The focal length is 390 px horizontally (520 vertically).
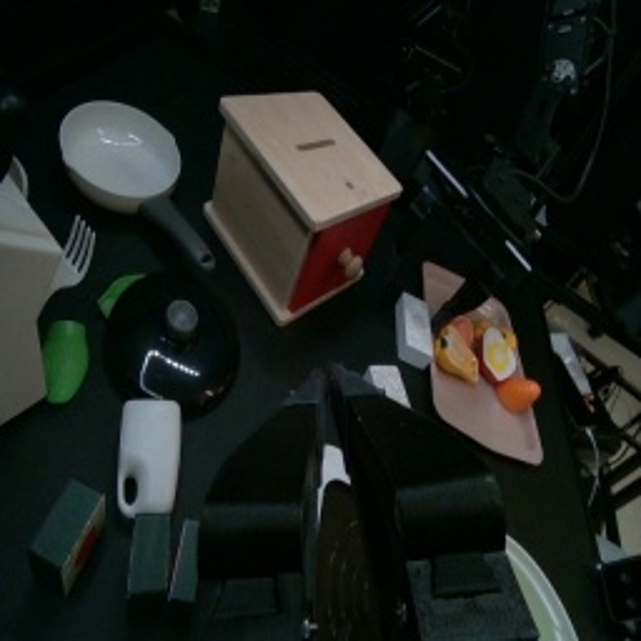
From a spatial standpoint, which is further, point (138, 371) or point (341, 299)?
point (341, 299)

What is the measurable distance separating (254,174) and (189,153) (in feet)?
0.482

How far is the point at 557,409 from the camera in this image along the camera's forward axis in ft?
1.556

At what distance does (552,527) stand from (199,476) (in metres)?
0.332

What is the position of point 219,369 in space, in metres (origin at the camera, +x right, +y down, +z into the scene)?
(-0.079, 0.026, 0.301)

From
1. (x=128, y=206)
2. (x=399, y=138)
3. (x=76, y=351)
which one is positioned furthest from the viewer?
(x=399, y=138)

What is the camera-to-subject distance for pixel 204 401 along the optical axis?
28.7cm

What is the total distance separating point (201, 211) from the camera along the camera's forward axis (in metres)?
0.402

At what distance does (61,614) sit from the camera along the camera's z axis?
20.6cm

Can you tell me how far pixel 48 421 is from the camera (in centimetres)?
25.0

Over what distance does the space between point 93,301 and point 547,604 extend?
1.327ft

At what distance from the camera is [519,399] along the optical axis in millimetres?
414

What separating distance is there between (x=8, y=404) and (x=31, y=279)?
0.067 meters

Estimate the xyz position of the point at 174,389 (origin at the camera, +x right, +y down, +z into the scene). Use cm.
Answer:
(-10.4, 3.5, 27.7)

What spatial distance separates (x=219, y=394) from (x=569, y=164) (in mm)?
638

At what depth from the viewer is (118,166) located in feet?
1.267

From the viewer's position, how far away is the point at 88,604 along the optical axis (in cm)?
21.2

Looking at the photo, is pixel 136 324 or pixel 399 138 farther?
pixel 399 138

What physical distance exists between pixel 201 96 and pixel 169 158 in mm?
155

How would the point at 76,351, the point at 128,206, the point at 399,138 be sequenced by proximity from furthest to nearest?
the point at 399,138 > the point at 128,206 > the point at 76,351

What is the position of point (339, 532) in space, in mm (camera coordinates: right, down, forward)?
(13, 114, 284)

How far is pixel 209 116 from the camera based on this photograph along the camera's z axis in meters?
0.497

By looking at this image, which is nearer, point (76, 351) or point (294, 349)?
point (76, 351)
